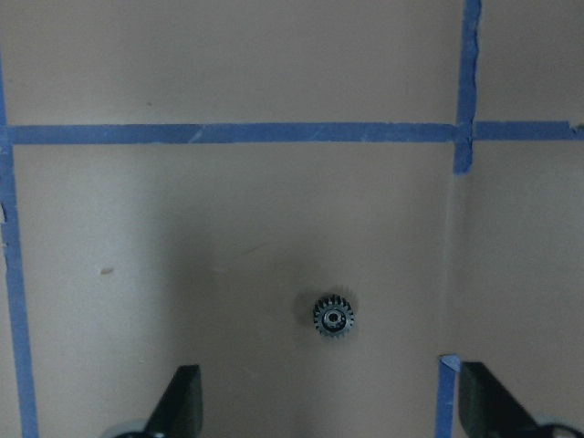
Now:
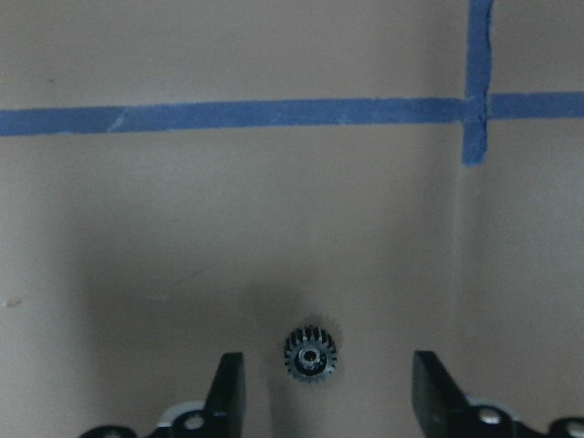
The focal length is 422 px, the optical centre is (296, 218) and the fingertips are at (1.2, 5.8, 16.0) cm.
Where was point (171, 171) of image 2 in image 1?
[233, 173]
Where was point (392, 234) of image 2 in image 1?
[399, 226]
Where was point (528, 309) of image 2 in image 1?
[504, 288]
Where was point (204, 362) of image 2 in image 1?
[252, 321]
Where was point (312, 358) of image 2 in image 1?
[335, 319]
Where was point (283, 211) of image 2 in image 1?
[316, 206]
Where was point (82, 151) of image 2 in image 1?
[169, 157]
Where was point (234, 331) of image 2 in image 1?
[275, 297]
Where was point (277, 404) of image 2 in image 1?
[307, 353]
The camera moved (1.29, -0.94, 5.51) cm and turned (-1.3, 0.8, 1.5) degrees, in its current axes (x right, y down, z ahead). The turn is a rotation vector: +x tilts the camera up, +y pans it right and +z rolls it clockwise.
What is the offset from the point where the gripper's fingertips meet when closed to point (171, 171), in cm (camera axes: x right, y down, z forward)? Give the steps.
Same point in image 1: (233, 173)
Lens distortion: small
With the camera's turn undone = (233, 173) rotated by (1.3, -0.8, -1.5) degrees = (226, 165)
Parallax in x = 226 - 171 = 55 px
Pixels from centre = 226 - 296 = -70 px
Depth = (focal length * move right - pixels from centre * move ahead) / parallax = (422 * 1.29 - (-70) * 5.51) / 55 = (544.38 - (-385.7)) / 55 = 930.08 / 55 = 16.9 cm
Right of the camera = (x - centre x) * depth / focal length = (171 - 296) * 16.9 / 422 = -5.0 cm
Down from the camera = (y - centre y) * depth / focal length = (171 - 218) * 16.9 / 422 = -1.9 cm
From the fingertips = (right, down, depth) - fingertips = (-5.0, -1.9, 16.9) - (1.2, 5.8, 16.0) = (-6.2, -7.7, 0.9) cm
If I closed now, would that point be between the fingertips? no
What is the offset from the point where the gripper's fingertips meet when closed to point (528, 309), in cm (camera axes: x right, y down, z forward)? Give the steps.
Same point in image 1: (504, 288)
Lens distortion: small
With the camera's turn undone = (504, 288) rotated by (1.3, -0.8, -1.5) degrees = (498, 272)
Parallax in y = 272 - 309 = -37 px
Pixels from centre = 272 - 218 = 54 px
Depth = (focal length * move down - pixels from centre * move ahead) / parallax = (422 * (-0.94) - 54 * 5.51) / (-37) = (-396.68 - 297.54) / (-37) = -694.22 / (-37) = 18.8 cm
Right of the camera = (x - centre x) * depth / focal length = (528 - 296) * 18.8 / 422 = 10.3 cm
Down from the camera = (y - centre y) * depth / focal length = (309 - 218) * 18.8 / 422 = 4.1 cm
From the fingertips = (right, down, depth) - fingertips = (10.3, 4.1, 18.8) - (1.2, 5.8, 16.0) = (9.1, -1.7, 2.8) cm
If I closed now, would that point be between the fingertips? no
